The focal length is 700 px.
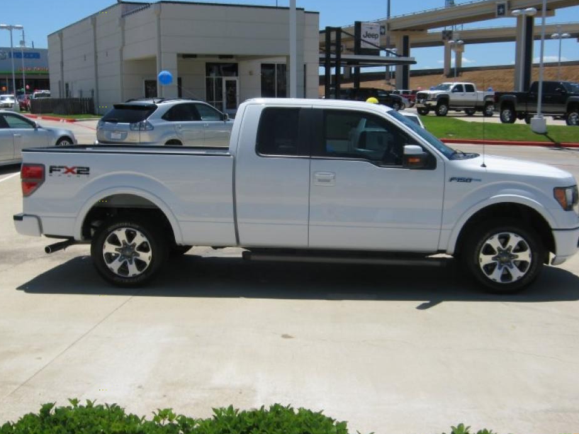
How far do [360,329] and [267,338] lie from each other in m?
0.85

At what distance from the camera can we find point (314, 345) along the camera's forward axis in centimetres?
571

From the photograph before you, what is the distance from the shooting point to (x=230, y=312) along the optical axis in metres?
6.60

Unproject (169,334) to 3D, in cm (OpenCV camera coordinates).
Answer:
(-103, 101, 598)

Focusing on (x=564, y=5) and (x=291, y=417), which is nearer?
(x=291, y=417)

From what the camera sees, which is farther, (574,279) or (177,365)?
(574,279)

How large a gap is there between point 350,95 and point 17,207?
30881 millimetres

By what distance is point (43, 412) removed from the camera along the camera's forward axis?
352 cm

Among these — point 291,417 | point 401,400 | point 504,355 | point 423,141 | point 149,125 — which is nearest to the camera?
point 291,417

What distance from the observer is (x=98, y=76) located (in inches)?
1975

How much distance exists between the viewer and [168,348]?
5.65 m

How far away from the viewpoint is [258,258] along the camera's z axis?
7.19 meters

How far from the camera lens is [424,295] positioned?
722 centimetres

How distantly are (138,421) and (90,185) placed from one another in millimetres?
4199

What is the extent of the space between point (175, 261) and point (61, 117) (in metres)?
40.3

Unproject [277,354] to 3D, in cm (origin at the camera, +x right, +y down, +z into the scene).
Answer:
(-9, 109, 551)

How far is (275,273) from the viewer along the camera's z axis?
8177 millimetres

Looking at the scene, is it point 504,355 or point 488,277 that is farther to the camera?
point 488,277

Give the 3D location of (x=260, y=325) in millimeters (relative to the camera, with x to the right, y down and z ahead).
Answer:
(-261, 969, 6218)

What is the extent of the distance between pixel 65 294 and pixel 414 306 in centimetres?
359

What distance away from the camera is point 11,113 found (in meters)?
16.6

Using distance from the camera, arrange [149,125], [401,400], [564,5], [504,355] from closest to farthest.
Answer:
[401,400]
[504,355]
[149,125]
[564,5]

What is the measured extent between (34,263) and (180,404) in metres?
4.81
